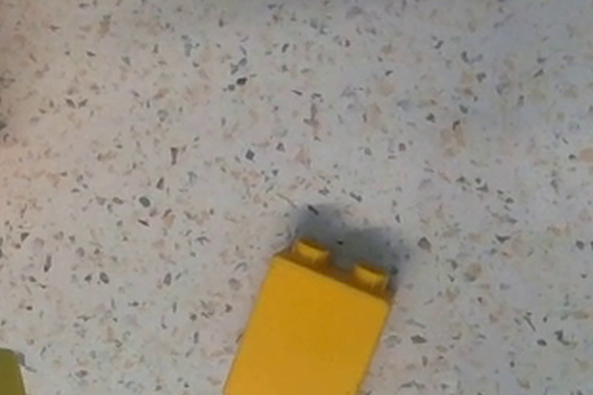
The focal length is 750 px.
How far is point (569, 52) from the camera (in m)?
0.190
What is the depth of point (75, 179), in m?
0.215
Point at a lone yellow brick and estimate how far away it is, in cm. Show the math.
Pixel: (309, 344)
Edges: (251, 317), (369, 361)
Span in the image = √((369 − 251)² + (361 − 317)²) = 126 px
Physical span ≈ 3.1 cm
Depth = focal length × physical span / span in the image = 750 × 3.1 / 126 = 18.5 cm
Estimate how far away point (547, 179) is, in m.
0.189
